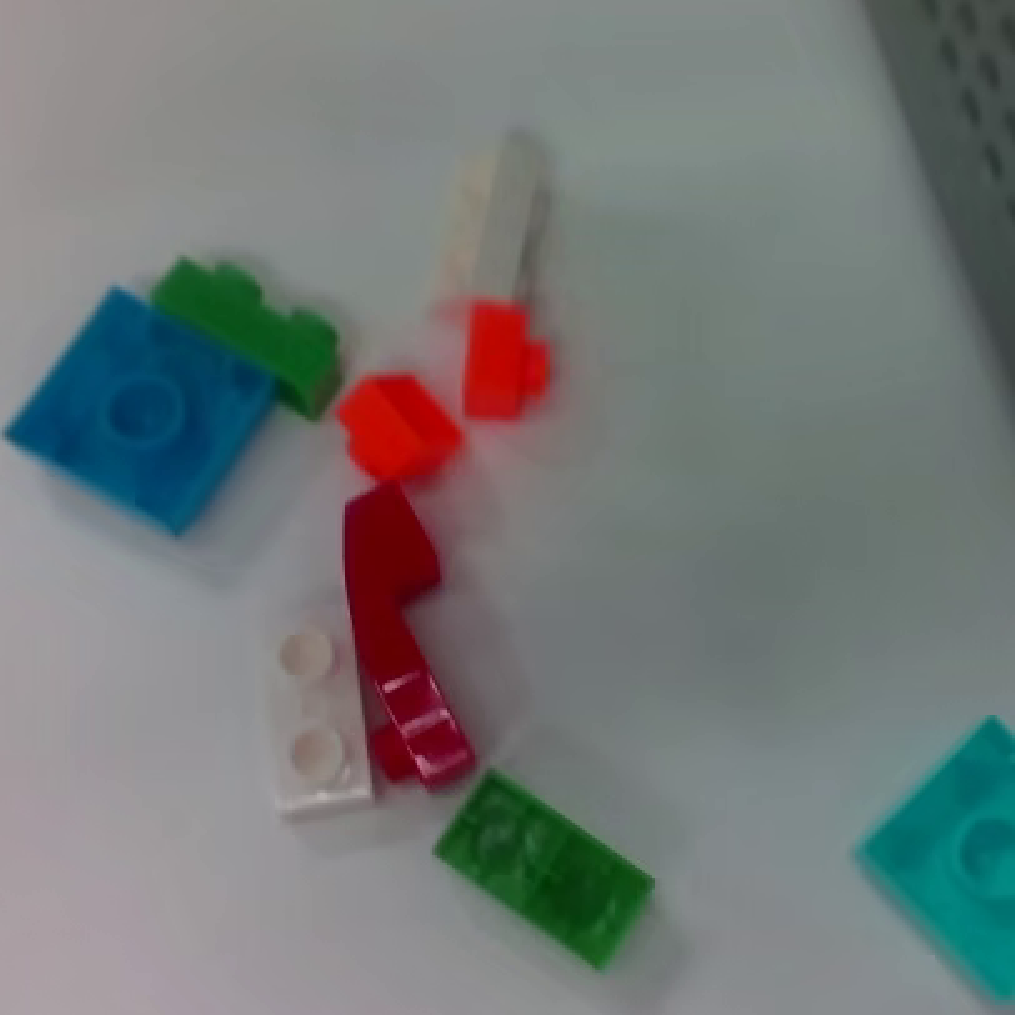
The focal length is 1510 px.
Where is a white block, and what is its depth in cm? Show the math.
Location: (311, 671)
Opposite edges: (306, 623), (326, 812)
Size in the image = sqrt((326 - 306)**2 + (812 - 623)**2) = 190 px
Actual size ~ 3.0 cm
Distance = focal length * actual size / size in the image = 1510 * 3.0 / 190 = 23.8 cm
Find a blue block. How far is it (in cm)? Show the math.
Location: (146, 411)
Opposite edges: (61, 361), (231, 461)
Size in the image = sqrt((231 - 61)**2 + (461 - 361)**2) = 197 px
Actual size ~ 3.3 cm
Distance = focal length * actual size / size in the image = 1510 * 3.3 / 197 = 25.3 cm
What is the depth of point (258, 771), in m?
0.245
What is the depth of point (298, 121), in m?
0.285
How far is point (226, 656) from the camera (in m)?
0.251
